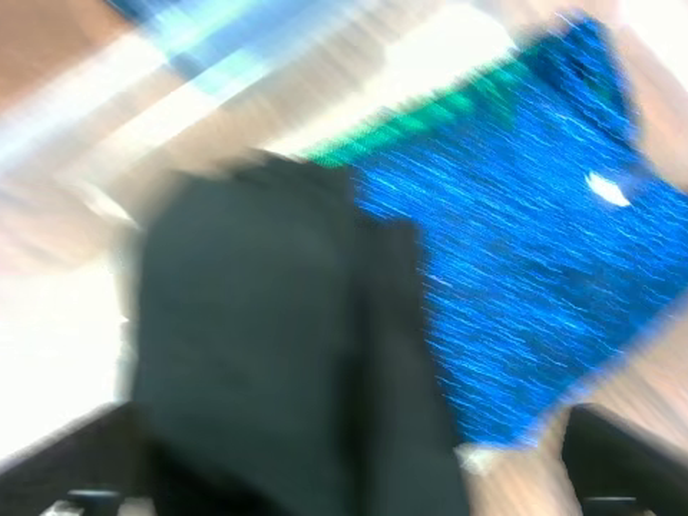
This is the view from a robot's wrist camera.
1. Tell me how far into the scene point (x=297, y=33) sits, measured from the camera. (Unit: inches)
I'd estimate 12.8 in.
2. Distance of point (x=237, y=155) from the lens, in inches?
About 12.2 in.
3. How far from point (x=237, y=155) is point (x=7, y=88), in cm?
Straight line: 15.5 cm.
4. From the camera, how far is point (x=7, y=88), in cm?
30.4 cm from the camera.
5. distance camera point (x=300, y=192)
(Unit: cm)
Approximately 25.8 cm.
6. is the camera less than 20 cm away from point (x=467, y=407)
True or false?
False.
